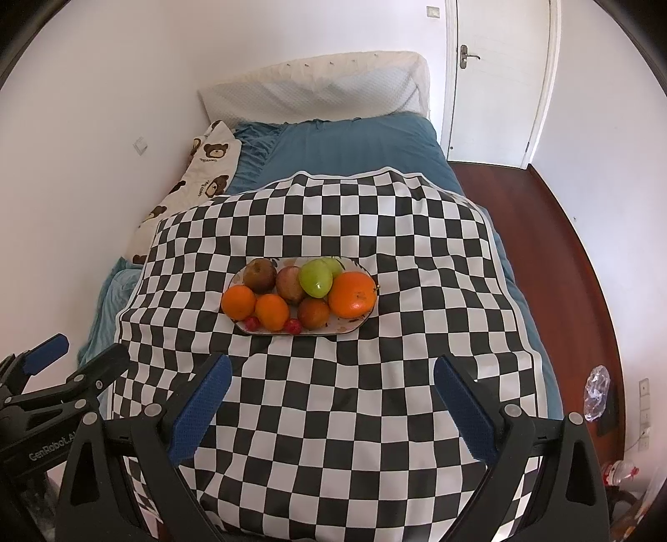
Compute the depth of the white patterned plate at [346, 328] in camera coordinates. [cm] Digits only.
43.3

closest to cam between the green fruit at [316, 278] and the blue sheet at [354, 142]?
green fruit

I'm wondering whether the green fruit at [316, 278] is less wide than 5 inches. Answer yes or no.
Yes

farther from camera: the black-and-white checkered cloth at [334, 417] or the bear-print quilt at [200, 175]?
bear-print quilt

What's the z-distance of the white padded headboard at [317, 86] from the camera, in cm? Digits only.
128.0

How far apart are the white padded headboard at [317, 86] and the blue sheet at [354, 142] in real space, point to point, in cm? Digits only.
53.3

